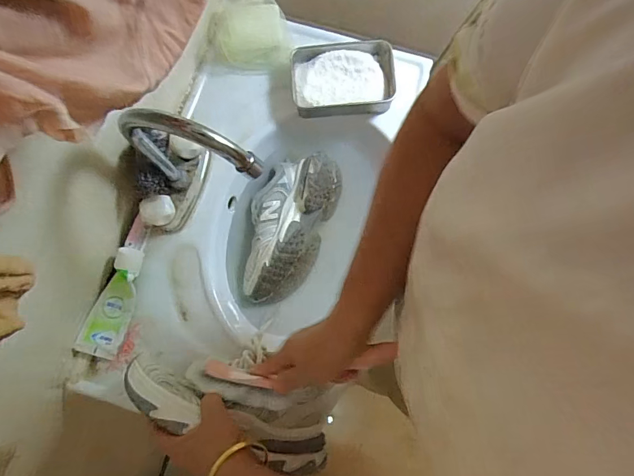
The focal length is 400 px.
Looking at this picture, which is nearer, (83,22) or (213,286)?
(83,22)

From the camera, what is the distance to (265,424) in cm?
43.4

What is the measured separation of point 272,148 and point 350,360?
0.354 meters

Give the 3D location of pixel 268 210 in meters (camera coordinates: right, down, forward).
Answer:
(-0.072, -0.040, 0.594)

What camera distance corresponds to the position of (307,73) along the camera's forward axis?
58.1cm

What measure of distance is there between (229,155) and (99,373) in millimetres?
357

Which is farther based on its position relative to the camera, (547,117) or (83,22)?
(83,22)

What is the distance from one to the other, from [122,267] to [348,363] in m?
0.320

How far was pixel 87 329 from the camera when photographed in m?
0.521

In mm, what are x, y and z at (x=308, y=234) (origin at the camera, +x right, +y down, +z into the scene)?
(-13, -5, 601)

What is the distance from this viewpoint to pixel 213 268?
22.84 inches

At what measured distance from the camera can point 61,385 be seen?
1.682ft

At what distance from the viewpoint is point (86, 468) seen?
95.4cm

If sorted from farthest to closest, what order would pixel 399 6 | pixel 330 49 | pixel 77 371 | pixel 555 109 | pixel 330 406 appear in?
pixel 399 6 > pixel 330 49 > pixel 77 371 > pixel 330 406 > pixel 555 109

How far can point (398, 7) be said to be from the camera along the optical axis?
764mm

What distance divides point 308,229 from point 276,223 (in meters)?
0.049

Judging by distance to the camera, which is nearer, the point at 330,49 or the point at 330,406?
the point at 330,406

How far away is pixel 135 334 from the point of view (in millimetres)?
534

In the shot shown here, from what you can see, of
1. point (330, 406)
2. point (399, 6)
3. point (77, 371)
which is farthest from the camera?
point (399, 6)

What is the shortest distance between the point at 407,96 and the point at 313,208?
223 mm

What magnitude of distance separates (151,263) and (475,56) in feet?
1.524

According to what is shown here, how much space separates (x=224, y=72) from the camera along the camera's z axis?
0.615 meters

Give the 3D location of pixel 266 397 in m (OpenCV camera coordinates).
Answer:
(-0.052, 0.166, 0.419)
